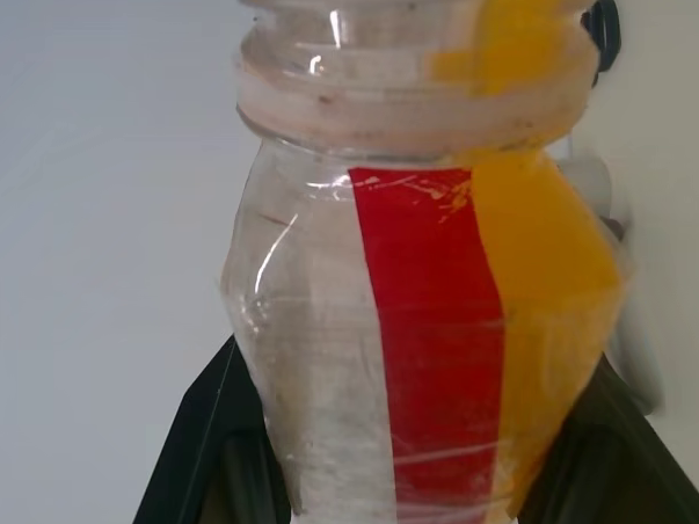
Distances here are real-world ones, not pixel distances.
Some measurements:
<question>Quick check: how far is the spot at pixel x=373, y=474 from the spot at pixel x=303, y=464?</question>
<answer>1.1 centimeters.</answer>
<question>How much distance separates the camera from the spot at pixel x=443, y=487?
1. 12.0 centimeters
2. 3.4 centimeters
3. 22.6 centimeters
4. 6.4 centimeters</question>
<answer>4.</answer>
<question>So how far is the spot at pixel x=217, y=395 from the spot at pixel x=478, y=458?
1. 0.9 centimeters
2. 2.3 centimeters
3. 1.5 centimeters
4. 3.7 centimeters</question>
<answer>4.</answer>
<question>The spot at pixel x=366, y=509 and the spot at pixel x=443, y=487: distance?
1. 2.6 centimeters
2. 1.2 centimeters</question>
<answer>2.</answer>
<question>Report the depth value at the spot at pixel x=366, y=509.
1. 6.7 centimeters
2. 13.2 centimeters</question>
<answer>1.</answer>
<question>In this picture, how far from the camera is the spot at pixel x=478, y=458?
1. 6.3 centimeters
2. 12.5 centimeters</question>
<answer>1.</answer>
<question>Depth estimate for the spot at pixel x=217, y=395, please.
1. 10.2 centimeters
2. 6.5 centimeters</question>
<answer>2.</answer>
